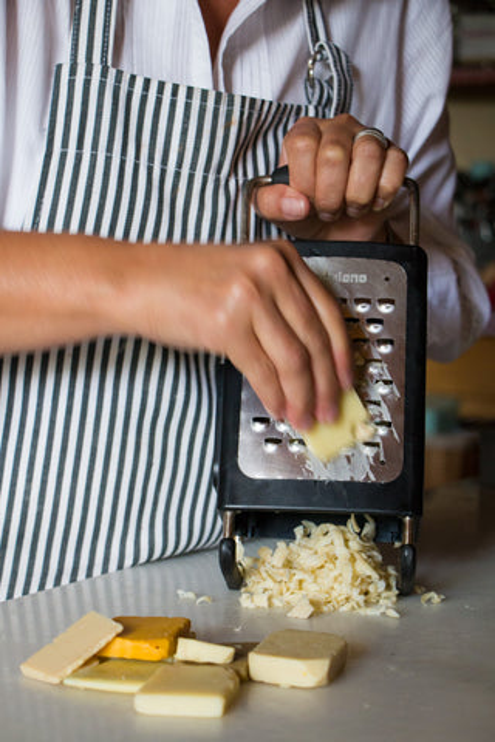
Q: Determine the distance from the grater handle at [285, 181] to the yellow soap piece at [187, 691]. Use mm. Digits only.
A: 338
Q: depth check: the grater handle at [285, 181] beyond the yellow soap piece at [187, 691]? True or false?
A: true
Q: How far apart are the box grater at [382, 385] and pixel [189, 328] in real space, point to point? Use mm. Digits only.
A: 127
